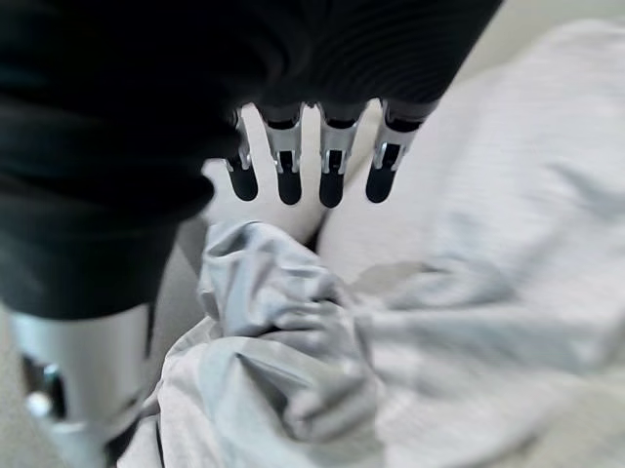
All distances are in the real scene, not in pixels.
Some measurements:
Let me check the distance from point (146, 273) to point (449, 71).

0.082 metres

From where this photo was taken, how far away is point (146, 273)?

0.061 metres

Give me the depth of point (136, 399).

0.074 metres

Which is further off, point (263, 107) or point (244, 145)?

point (244, 145)

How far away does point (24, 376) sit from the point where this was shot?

0.063 metres

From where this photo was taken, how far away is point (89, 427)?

0.067 metres

